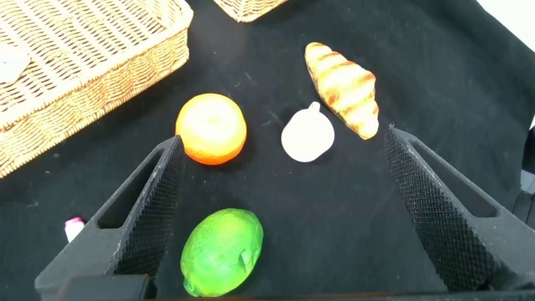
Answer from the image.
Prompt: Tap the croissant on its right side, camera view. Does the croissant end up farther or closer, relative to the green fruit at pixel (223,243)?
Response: Closer.

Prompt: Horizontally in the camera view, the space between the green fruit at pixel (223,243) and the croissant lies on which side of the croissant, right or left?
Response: Left.

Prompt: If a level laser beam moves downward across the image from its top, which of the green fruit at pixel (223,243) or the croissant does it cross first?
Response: The croissant.

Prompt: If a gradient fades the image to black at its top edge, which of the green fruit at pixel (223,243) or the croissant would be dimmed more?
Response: The croissant.

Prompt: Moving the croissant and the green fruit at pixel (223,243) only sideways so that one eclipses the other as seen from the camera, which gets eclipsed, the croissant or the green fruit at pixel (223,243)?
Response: The croissant.

